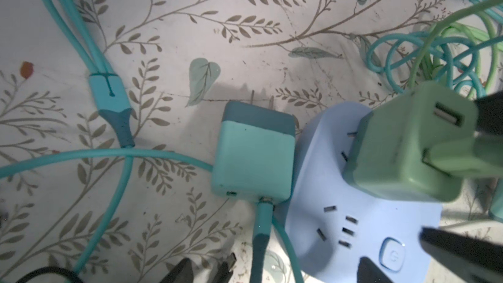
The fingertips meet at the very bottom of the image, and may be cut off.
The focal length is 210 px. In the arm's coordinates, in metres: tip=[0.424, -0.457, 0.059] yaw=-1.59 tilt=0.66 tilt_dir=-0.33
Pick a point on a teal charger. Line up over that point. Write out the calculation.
Teal charger: pixel (252, 168)
Where the gripper would land: (270, 268)
Offset right in the picture ≈ -0.009 m
Offset up in the picture ≈ 0.044 m
Picture right, in the arm's axes = (cos(yaw), sin(yaw)) = (cos(-1.59), sin(-1.59)) = (-0.019, -1.000)
Picture up, in the arm's axes = (-sin(yaw), cos(yaw)) = (1.000, -0.019)
Move = offset right × picture right + offset up × picture up = -0.009 × (-0.019, -1.000) + 0.044 × (1.000, -0.019) = (0.044, 0.008) m
New position = tip + move = (0.424, -0.457) + (0.044, 0.008) = (0.468, -0.449) m
Distance to move = √(0.044² + 0.008²) = 0.045 m
Lined up to begin with (within 0.02 m)? 0.045 ≥ 0.02, so no
